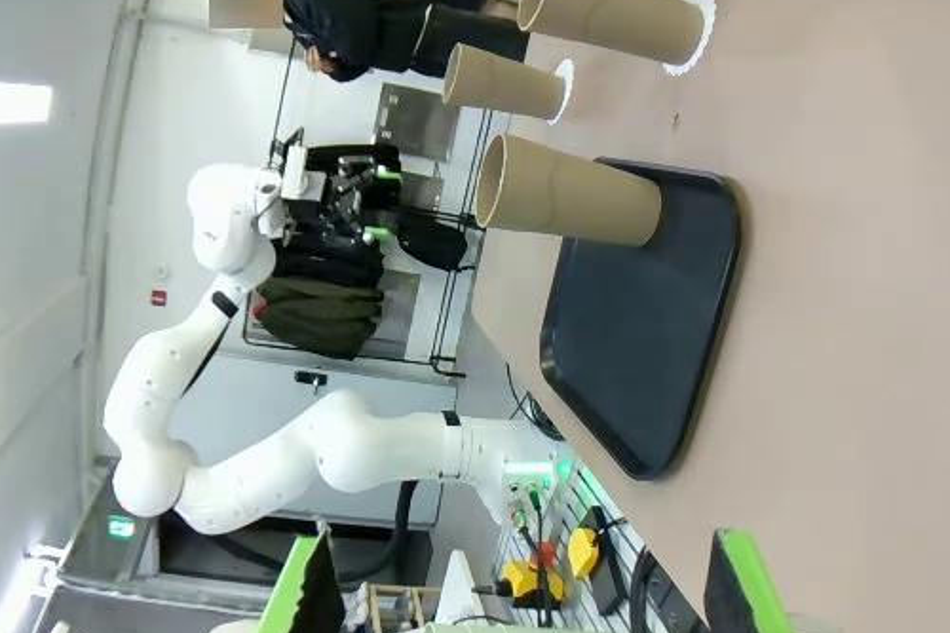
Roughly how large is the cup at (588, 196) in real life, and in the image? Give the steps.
True size ≈ 17.2 cm
Endpoints: (478, 177), (660, 210)
Apparent size = √((660 − 478)² + (210 − 177)²) = 185 px
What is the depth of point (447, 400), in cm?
457.9
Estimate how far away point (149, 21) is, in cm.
348.7
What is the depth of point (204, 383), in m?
4.132
